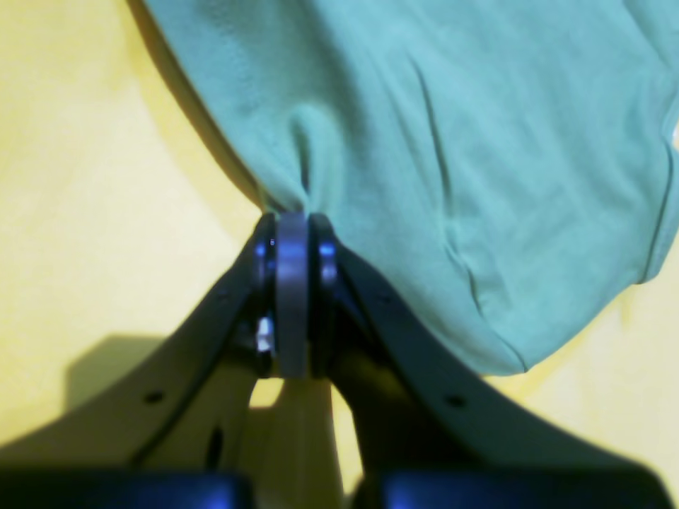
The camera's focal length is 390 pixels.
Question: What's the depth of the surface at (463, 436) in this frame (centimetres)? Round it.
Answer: That's 5 centimetres.

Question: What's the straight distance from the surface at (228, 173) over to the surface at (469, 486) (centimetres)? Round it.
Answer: It's about 12 centimetres.

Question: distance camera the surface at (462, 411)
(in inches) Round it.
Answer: About 2 inches from the camera.

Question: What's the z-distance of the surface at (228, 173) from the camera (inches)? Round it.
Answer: The camera is 5 inches from the surface at (228, 173).

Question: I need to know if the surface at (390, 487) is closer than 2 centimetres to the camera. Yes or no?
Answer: No

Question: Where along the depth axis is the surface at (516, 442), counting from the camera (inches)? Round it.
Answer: I'd say 2 inches.

